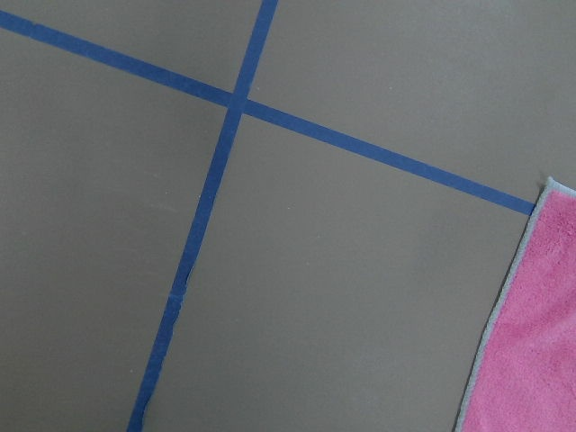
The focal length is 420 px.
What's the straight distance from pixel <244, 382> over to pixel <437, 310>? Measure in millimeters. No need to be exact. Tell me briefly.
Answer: It comes to 154 mm.
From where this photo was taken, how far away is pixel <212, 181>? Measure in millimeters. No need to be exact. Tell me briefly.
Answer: That's 283 mm.
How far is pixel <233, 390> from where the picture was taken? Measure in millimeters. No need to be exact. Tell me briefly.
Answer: I'd say 296 mm.
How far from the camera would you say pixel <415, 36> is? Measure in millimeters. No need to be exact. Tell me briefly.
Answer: 299 mm, roughly.
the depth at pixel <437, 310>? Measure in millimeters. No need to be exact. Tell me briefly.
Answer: Roughly 319 mm from the viewpoint.
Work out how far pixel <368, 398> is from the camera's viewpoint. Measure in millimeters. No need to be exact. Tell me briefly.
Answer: Around 314 mm.
